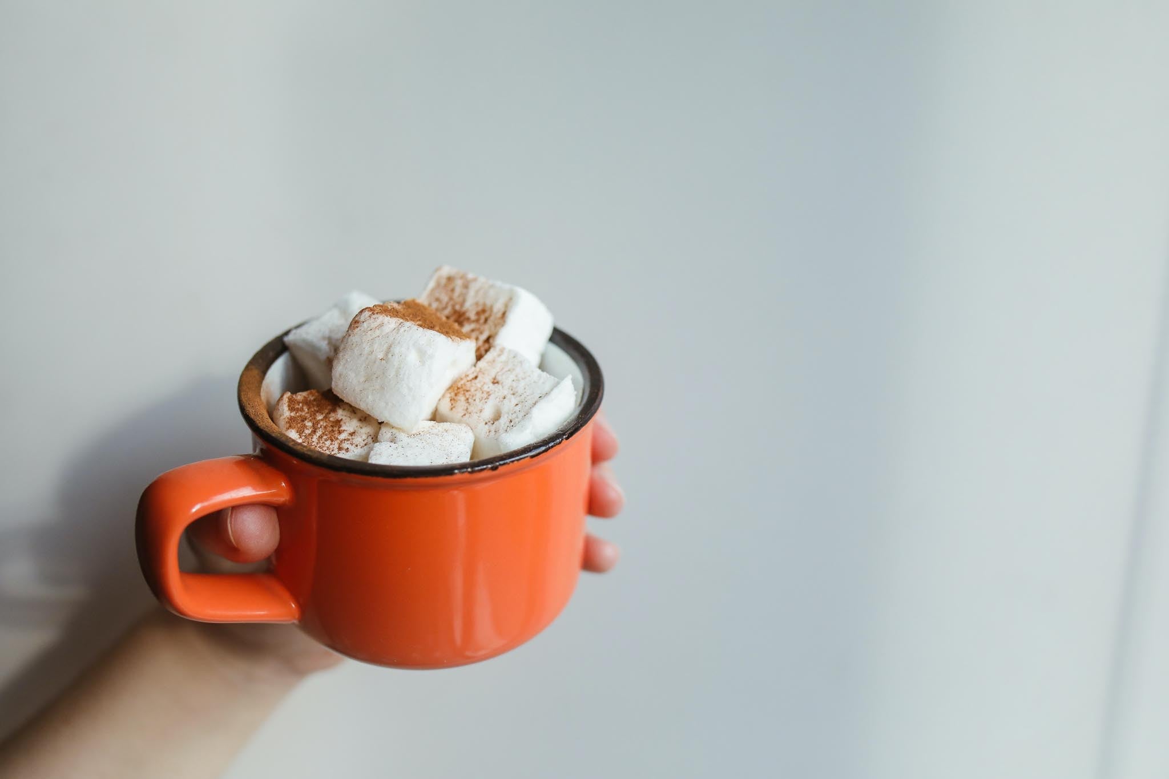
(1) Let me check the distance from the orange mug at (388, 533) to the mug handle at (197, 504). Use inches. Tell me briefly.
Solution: It comes to 1.8 inches.
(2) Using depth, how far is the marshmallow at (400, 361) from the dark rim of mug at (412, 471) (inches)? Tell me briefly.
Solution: Close to 1.4 inches.
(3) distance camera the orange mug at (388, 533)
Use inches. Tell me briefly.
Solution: Depth: 10.7 inches.
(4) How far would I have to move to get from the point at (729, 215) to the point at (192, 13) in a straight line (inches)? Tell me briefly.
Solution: 7.8 inches or so.
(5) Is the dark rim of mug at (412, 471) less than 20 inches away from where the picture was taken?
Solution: yes
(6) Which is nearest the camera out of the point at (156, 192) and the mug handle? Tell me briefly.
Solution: The mug handle is nearer the lens.
